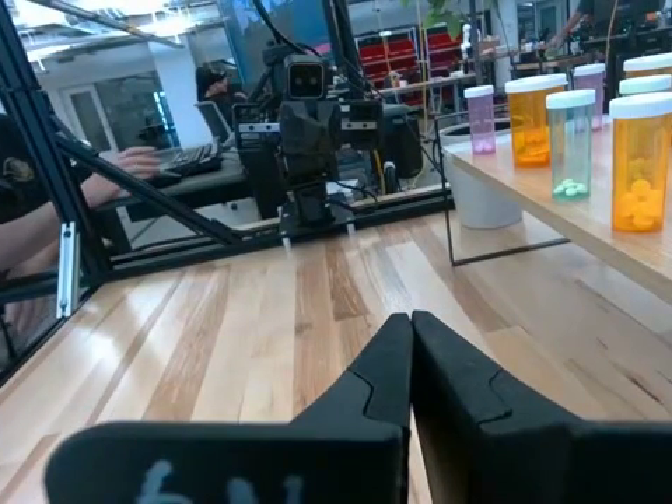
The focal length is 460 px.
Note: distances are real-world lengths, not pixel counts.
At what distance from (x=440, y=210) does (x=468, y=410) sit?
0.656 metres

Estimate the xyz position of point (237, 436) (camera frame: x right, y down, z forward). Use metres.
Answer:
(-0.007, 0.014, 0.035)

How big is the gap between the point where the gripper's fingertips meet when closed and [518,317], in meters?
0.325

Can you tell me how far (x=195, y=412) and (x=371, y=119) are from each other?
0.407 metres

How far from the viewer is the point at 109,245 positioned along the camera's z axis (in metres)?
0.781

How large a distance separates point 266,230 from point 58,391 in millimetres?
377

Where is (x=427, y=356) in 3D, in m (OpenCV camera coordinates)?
(0.017, 0.019, 0.080)

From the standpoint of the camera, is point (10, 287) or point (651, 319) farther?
point (10, 287)

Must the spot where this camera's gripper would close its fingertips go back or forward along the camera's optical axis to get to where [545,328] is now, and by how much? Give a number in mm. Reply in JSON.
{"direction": "forward", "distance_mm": 265}

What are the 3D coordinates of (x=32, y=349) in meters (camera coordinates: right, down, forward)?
(-0.351, 0.113, 0.543)

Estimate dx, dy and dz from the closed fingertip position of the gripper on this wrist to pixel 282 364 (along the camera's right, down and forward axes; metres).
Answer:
(-0.065, 0.082, 0.300)

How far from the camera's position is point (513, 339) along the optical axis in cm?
36.9

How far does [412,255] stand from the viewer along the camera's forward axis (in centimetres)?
56.4

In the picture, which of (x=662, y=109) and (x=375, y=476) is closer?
(x=375, y=476)

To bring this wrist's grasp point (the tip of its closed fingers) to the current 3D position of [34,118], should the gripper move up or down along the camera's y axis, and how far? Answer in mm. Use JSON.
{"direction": "up", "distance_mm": 207}

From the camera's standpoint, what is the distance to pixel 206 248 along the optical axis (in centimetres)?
71.3

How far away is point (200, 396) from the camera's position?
0.389 metres

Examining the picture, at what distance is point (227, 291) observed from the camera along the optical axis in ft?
1.891

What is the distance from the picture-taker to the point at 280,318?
48.6 centimetres

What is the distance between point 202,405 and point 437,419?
344mm

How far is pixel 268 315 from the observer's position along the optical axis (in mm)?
495

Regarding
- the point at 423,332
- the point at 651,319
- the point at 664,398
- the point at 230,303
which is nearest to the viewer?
the point at 423,332

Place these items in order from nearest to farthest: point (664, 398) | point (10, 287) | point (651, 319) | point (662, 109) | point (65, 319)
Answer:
1. point (662, 109)
2. point (664, 398)
3. point (651, 319)
4. point (65, 319)
5. point (10, 287)

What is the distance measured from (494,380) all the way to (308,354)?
1.169 feet

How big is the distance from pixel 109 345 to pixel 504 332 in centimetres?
41.6

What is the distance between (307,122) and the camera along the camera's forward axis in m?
0.555

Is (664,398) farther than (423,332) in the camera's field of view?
Yes
